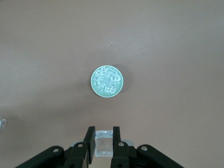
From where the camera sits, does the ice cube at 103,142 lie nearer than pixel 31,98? yes
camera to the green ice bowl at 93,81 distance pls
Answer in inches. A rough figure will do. 23
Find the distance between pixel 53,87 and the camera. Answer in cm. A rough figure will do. 62
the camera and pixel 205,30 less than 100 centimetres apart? yes
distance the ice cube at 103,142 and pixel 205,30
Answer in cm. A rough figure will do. 65
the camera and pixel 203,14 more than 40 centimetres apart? yes
